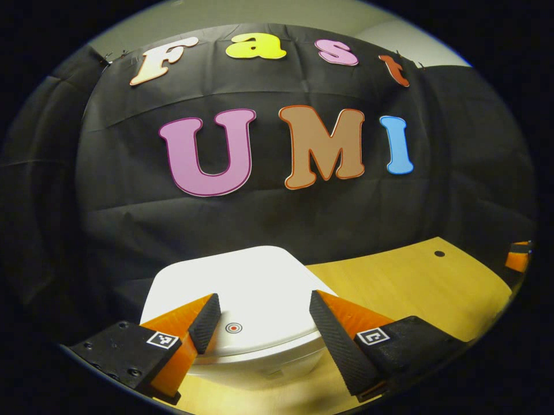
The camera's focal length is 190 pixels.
Point (247,123) — depth (centimetres)? Number only.
Answer:
49.8
Is point (206,125) less than 110cm out from the lens?
Answer:
yes
Checking: how far is point (160,261) from my camera right now (centimetres)? Number only.
Answer:
56.2
